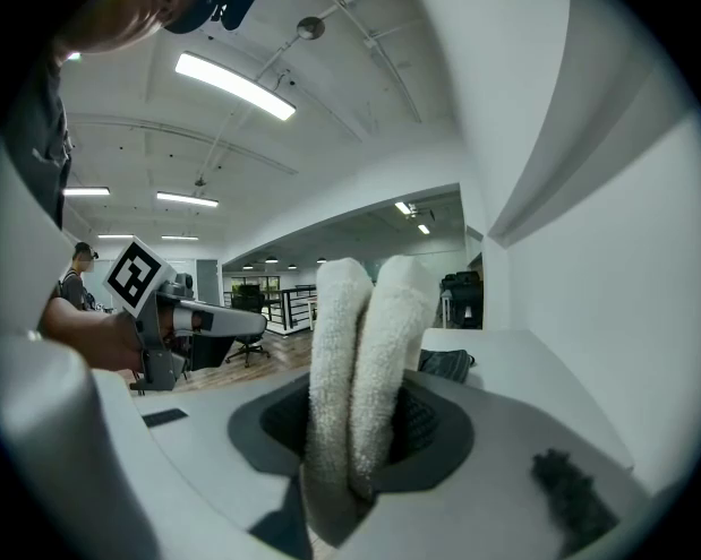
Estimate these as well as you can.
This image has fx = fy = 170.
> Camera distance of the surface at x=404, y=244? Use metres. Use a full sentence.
Seen from the camera, the surface at x=404, y=244 lies at a depth of 5.98 m.
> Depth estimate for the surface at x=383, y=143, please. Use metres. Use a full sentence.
From the lens, the surface at x=383, y=143 is about 2.04 m away.
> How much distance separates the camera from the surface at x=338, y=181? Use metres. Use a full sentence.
From the lens, the surface at x=338, y=181 is about 2.53 m away.
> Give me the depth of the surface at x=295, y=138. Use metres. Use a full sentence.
The distance between the lens and the surface at x=295, y=138 is 2.31 m.
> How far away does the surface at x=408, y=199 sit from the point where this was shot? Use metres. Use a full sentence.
In this image, the depth of the surface at x=408, y=199 is roughly 2.04 m.
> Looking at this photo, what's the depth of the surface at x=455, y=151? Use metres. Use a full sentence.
The photo places the surface at x=455, y=151 at a depth of 1.52 m.
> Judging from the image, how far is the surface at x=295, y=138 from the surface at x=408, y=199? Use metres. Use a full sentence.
A straight line from the surface at x=295, y=138 to the surface at x=408, y=199 would be 2.15 m long.
